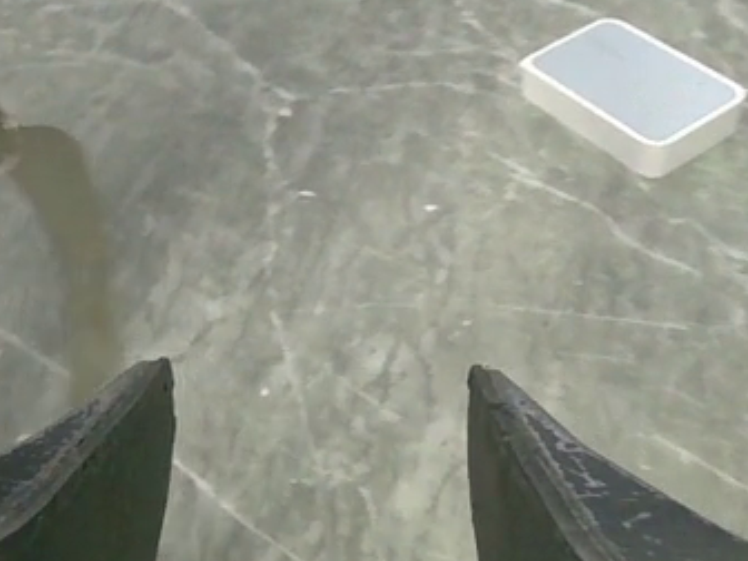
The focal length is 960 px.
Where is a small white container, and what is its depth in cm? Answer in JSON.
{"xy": [653, 107], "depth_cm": 49.5}
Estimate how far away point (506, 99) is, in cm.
54.9
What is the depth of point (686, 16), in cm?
58.5
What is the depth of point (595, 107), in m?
0.501
